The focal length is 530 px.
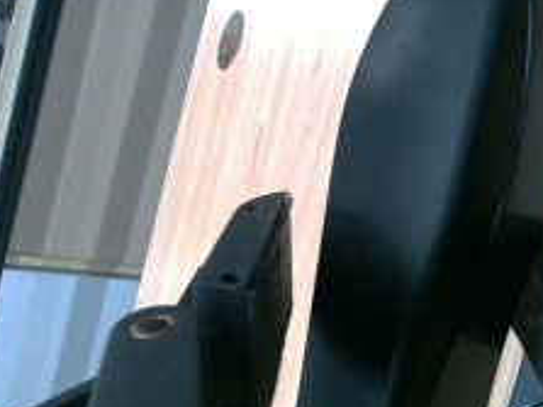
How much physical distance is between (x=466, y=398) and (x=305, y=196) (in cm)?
23.4

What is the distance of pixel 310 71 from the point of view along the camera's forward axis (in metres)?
0.32

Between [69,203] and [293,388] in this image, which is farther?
[69,203]

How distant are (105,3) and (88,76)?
0.636 feet

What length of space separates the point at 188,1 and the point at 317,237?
1.40 metres

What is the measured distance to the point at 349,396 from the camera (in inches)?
2.89

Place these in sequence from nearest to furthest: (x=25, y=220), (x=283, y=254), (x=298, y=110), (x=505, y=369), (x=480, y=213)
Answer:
(x=480, y=213)
(x=283, y=254)
(x=505, y=369)
(x=298, y=110)
(x=25, y=220)

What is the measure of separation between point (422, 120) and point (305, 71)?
26.9cm

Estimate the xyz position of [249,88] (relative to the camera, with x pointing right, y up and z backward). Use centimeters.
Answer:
(-1.5, 8.5, -39.8)

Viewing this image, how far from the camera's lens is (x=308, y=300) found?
0.28 metres

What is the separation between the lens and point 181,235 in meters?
0.48

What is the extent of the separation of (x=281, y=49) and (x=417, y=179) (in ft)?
1.03

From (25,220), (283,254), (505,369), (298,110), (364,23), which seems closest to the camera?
(283,254)

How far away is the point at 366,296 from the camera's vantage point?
72 mm

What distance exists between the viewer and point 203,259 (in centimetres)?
42.1

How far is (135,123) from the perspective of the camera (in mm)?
1507

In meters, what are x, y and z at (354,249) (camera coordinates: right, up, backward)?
(0.012, -0.007, -0.075)

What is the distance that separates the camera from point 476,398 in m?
0.07

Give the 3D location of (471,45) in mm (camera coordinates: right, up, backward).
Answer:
(29, 23, -73)

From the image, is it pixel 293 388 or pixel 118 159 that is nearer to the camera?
pixel 293 388

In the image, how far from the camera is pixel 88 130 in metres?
1.45

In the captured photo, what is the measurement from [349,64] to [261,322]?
0.23m

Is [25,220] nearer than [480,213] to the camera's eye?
No
